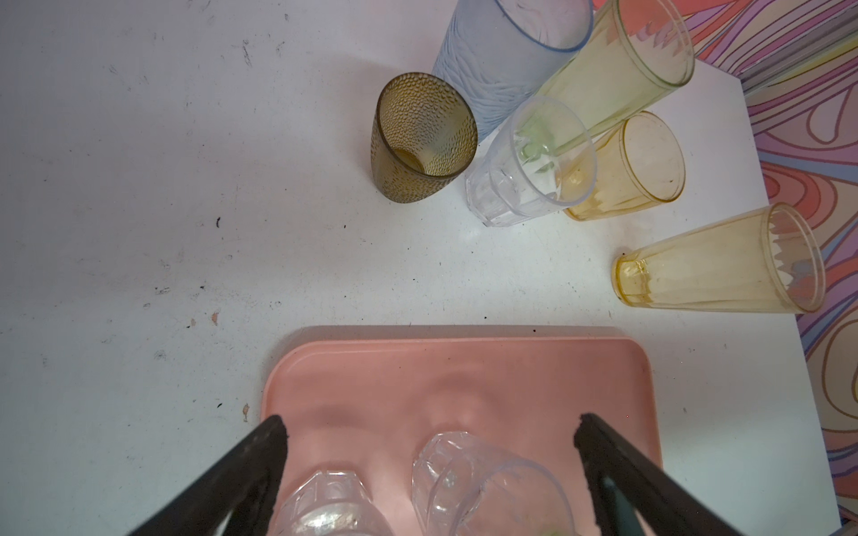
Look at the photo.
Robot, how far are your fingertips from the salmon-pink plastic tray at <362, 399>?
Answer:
15.3 centimeters
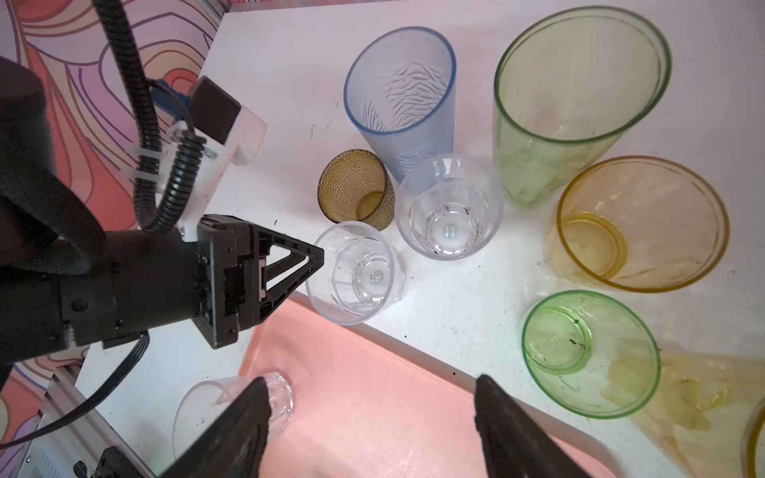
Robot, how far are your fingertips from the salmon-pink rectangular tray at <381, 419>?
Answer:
22.3 centimeters
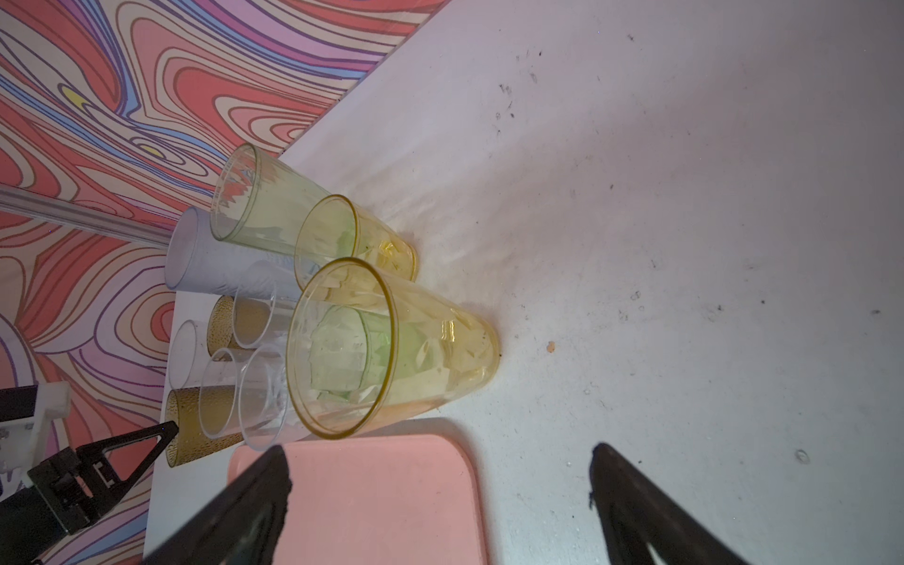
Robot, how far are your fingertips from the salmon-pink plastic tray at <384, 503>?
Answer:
24.0 centimeters
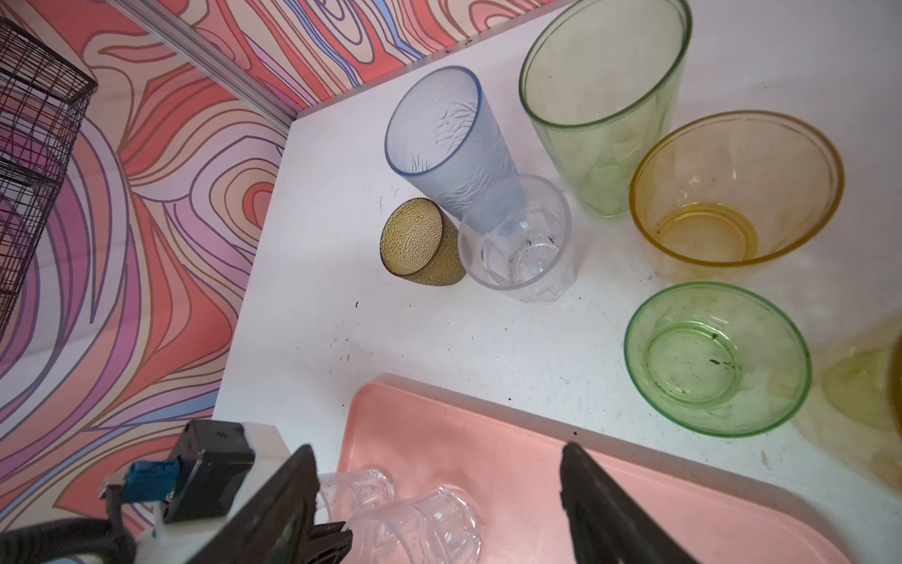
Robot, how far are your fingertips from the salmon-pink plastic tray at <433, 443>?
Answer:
23.9 centimeters
